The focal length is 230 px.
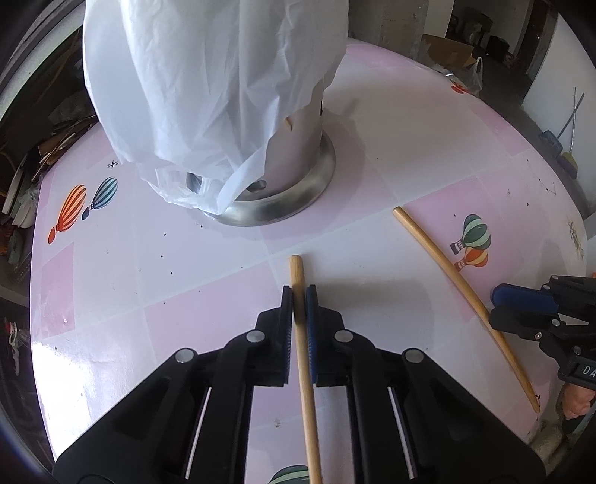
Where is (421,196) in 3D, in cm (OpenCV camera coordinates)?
(9.2, -3.0, 15.3)

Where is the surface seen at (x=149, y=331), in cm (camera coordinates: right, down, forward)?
(-10.2, 6.4, 12.2)

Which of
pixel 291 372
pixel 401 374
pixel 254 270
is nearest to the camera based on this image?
pixel 401 374

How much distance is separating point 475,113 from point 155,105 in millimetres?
341

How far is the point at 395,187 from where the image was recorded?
0.157m

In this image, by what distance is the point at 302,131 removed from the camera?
0.113m

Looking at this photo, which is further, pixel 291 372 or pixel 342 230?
pixel 342 230

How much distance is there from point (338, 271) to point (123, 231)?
0.177 metres

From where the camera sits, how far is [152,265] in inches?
5.54

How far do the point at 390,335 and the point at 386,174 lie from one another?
115 millimetres

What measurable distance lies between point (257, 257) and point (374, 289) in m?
0.074

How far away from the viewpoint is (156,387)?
50 millimetres

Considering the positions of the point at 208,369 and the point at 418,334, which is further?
the point at 418,334

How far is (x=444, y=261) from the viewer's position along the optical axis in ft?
0.421

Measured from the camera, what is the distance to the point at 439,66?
42.0 cm

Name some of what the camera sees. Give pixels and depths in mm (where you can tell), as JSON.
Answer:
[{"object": "white plastic bag", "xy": [208, 82], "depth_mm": 50}, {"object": "cardboard box", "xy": [450, 56]}]

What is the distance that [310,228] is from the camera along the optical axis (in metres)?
0.147

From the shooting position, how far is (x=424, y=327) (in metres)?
0.118
